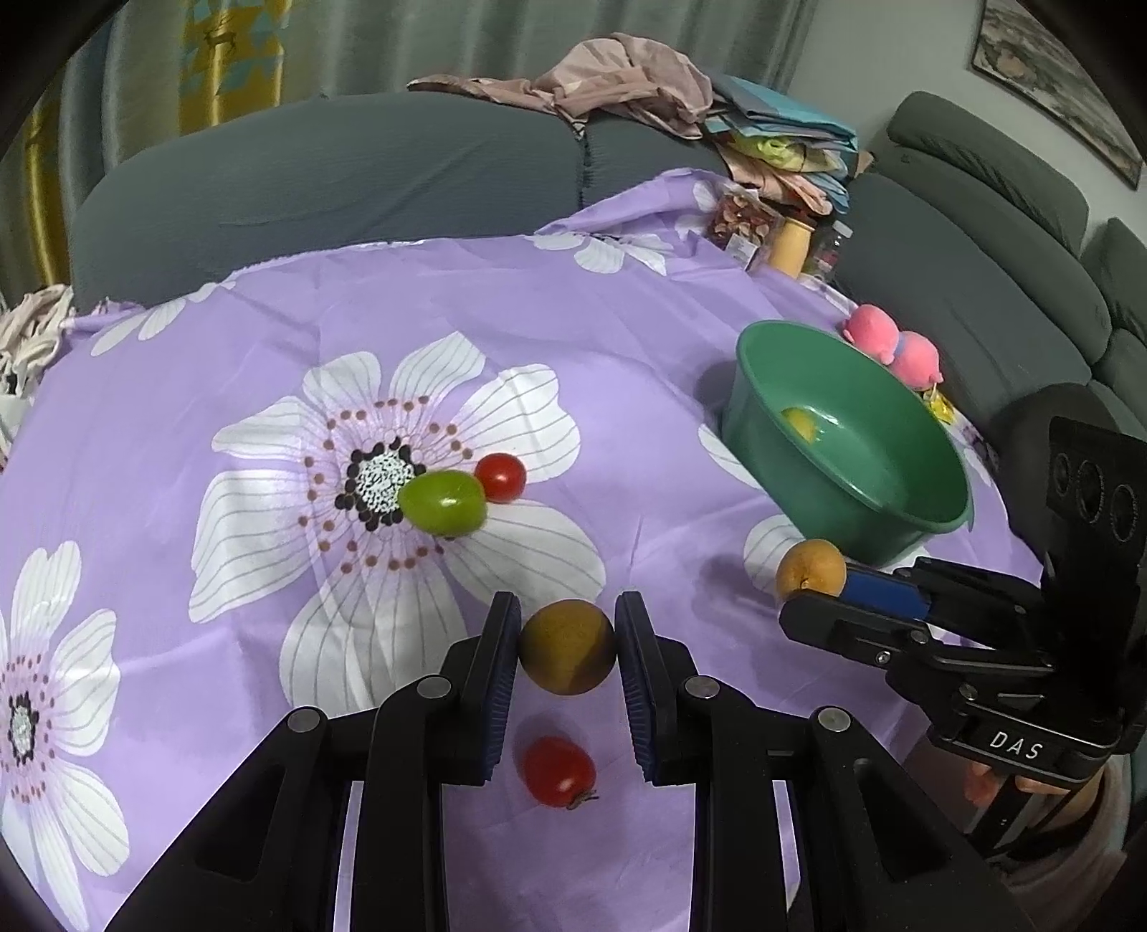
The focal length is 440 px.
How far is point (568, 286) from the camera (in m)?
0.421
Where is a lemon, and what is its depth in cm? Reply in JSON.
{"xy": [567, 649], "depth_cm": 10.5}
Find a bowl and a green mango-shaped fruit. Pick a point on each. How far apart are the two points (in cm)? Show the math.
Bowl: at (878, 480), depth ≈ 31.3 cm
Green mango-shaped fruit: at (444, 502), depth ≈ 20.6 cm
Difference in the image plane ≈ 32.5 cm
Depth difference = 31.3 − 20.6 = 10.7 cm
Straight-line distance = √(difference in the image plane² + depth difference²) = √(32.5² + 10.7²) = 34.2 cm
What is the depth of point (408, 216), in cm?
46.2
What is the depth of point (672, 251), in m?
0.572
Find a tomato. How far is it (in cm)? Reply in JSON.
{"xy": [559, 775], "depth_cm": 14.0}
